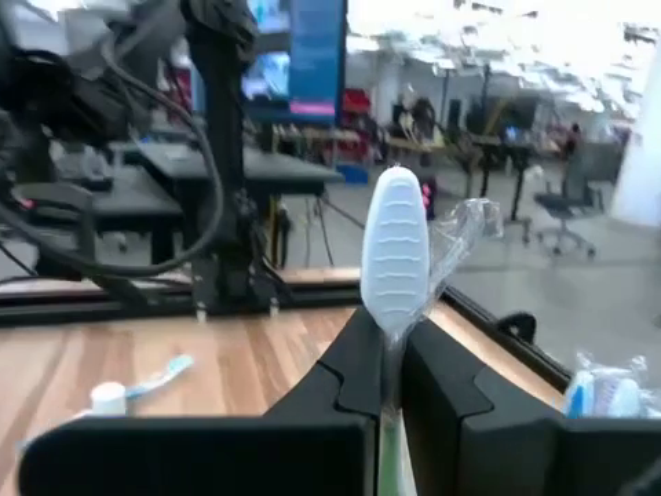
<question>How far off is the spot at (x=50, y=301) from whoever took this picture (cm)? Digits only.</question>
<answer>66.1</answer>
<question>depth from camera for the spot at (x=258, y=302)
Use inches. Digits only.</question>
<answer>27.7</answer>
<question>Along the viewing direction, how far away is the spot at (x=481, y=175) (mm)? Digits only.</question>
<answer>5382</answer>
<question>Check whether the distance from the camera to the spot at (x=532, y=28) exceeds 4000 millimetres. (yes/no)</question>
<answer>Yes</answer>
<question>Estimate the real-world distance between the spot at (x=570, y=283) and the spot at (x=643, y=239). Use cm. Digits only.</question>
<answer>236.9</answer>
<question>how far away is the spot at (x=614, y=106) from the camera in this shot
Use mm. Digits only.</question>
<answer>5195</answer>
